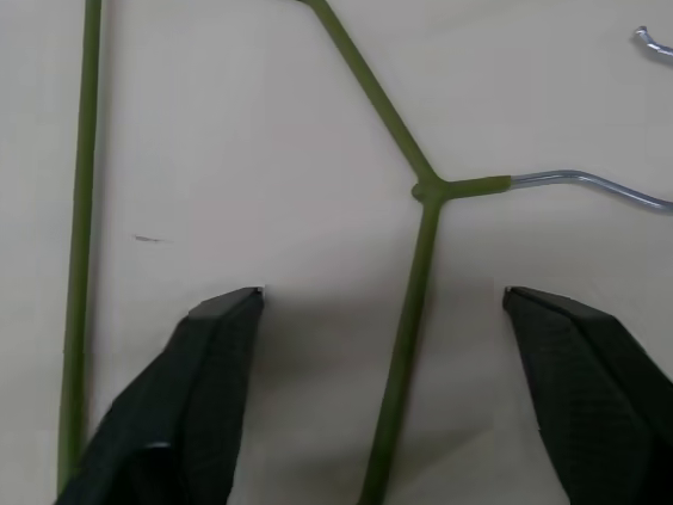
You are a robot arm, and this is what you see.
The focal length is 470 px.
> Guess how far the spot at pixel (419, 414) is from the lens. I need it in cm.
9.5 cm
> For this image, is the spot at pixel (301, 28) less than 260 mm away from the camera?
yes
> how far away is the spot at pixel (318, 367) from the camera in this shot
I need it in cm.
9.8 cm
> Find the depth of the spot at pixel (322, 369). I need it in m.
0.098 m
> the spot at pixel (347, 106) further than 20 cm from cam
no
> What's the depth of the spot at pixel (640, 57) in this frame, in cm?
12.1 cm
